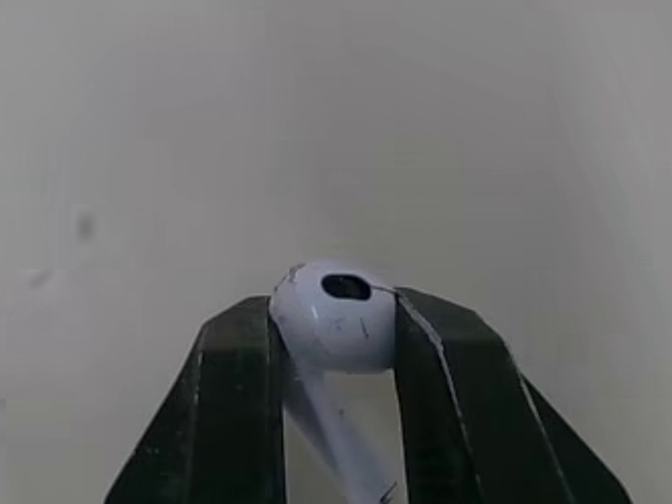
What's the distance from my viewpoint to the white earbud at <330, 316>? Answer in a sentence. In this image, the depth of the white earbud at <330, 316> is roughly 9.1 cm.
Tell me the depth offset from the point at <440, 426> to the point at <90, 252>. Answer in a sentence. The depth gap between the point at <440, 426> and the farther point at <90, 252> is 3.9 cm.
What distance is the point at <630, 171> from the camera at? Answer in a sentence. The distance from the camera to the point at <630, 171> is 12.9 cm.
